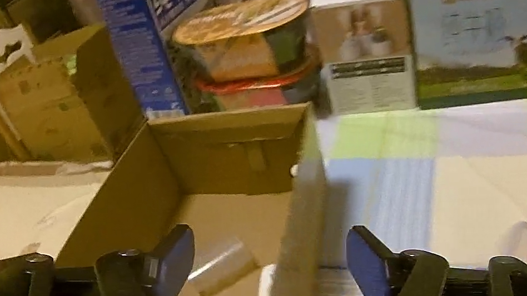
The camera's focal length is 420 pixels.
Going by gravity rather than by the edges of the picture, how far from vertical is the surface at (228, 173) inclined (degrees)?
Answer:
1°
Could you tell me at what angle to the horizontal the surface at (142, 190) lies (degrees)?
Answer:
89°
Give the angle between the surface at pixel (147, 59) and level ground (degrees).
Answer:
89°
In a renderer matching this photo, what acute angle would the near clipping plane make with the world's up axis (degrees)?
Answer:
37°
